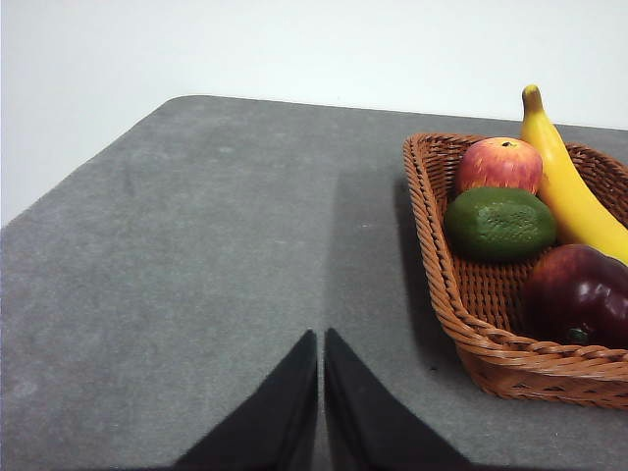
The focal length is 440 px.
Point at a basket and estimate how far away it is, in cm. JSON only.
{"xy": [476, 303], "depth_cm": 30.7}
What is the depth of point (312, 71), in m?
0.675
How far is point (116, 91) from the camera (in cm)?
70.2
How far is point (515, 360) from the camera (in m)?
0.205
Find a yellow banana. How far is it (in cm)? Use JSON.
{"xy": [583, 221], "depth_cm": 34.3}
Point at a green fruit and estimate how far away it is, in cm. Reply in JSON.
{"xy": [494, 225], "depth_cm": 32.0}
